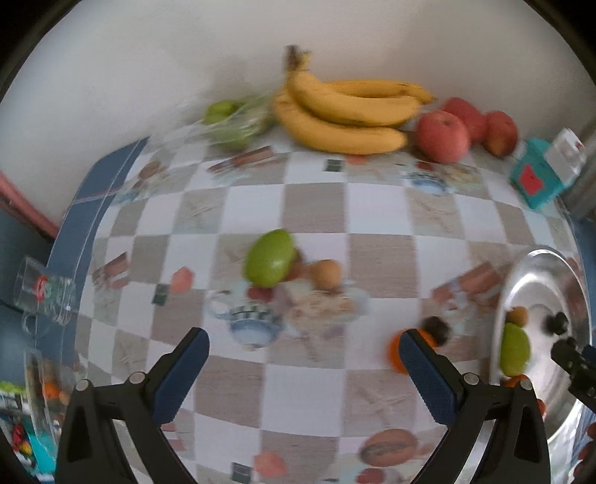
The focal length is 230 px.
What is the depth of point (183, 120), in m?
0.301
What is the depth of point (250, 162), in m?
0.265
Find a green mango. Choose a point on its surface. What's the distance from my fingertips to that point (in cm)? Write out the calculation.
Where the fingertips would meet: pixel (301, 321), depth ≈ 13.1 cm
Green mango: pixel (268, 263), depth ≈ 17.8 cm
Ahead = object depth − fingertip depth = 17.8 − 13.1 = 4.7 cm
Right of the fingertips ≈ -2.6 cm
Down from the fingertips ≈ -3.4 cm
Distance = √(ahead² + right² + down²) = √(4.7² + (-2.6)² + (-3.4)²) = 6.4 cm
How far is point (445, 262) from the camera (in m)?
0.189
